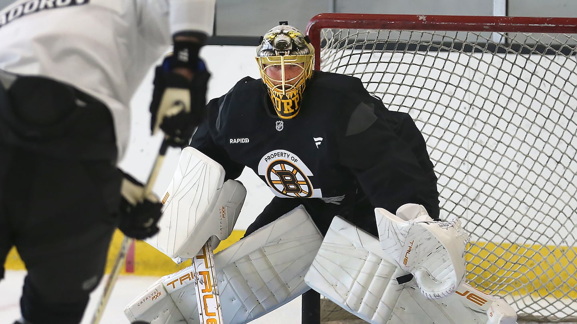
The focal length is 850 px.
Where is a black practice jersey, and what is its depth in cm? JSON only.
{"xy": [323, 149], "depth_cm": 259.2}
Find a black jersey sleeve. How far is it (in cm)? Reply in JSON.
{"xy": [388, 156], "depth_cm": 254.2}
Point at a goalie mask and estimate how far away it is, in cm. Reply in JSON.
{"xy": [285, 67], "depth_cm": 257.2}
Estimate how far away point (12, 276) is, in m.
3.521
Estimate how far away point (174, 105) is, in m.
1.884
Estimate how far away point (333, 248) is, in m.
2.698
